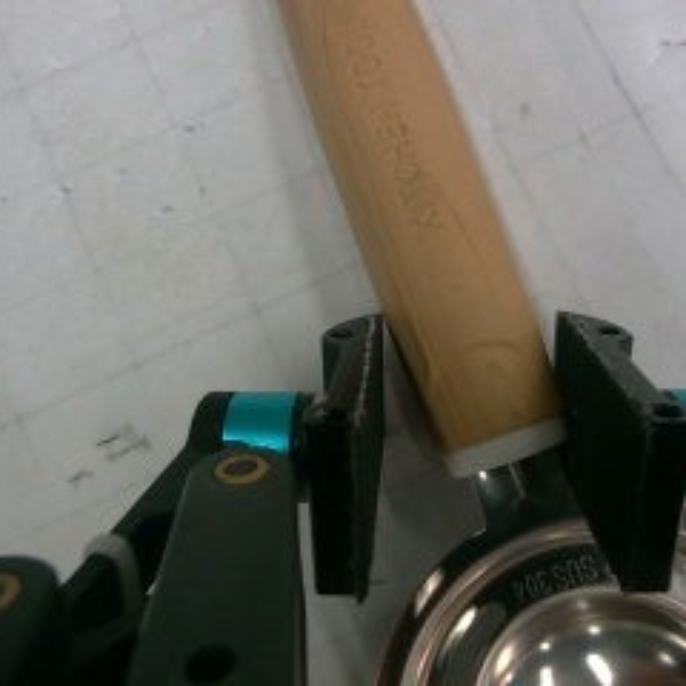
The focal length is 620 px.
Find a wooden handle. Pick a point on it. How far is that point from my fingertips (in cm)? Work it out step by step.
Where the fingertips would meet: at (454, 378), depth ~ 11.2 cm
Wooden handle: at (387, 121), depth ~ 9.8 cm
Forward = object depth - fingertip depth = 9.8 - 11.2 = -1.4 cm
Right of the fingertips ~ -1.2 cm
Down from the fingertips ~ -4.2 cm
Total distance = sqrt(forward**2 + right**2 + down**2) = sqrt((-1.4)**2 + (-1.2)**2 + (-4.2)**2) = 4.6 cm
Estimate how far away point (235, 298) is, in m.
0.112
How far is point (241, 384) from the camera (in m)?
0.110
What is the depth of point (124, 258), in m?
0.114
